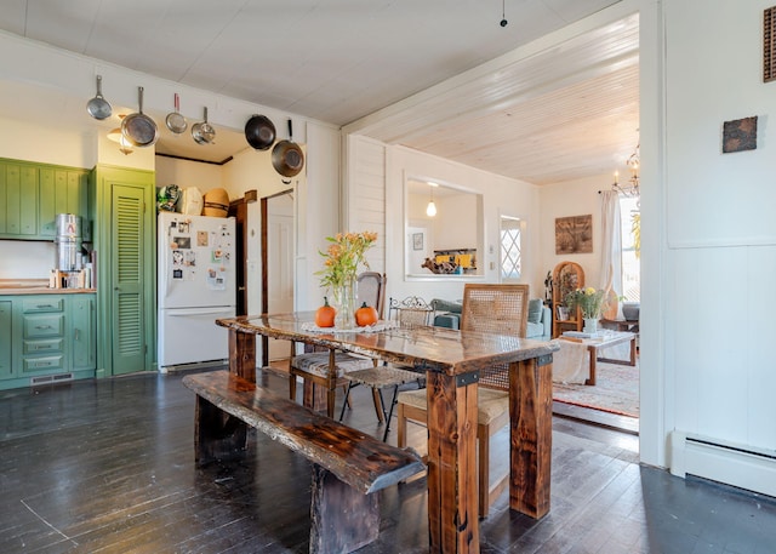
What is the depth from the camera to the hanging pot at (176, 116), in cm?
343.4
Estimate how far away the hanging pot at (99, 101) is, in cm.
306.2
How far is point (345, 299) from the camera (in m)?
2.297
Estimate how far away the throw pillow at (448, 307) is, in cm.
510.9
